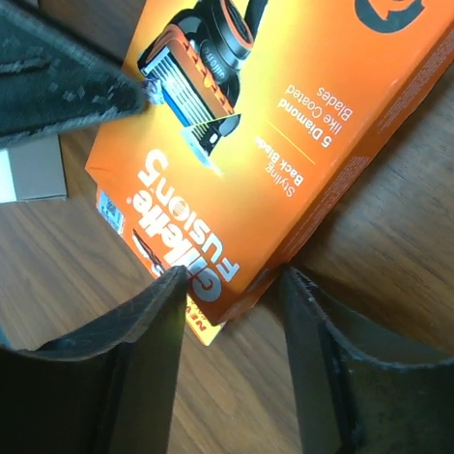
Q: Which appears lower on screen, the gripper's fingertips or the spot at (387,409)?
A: The spot at (387,409).
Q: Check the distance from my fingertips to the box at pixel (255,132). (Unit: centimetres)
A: Approximately 5.6 cm.
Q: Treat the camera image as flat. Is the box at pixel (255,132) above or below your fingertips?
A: Above.
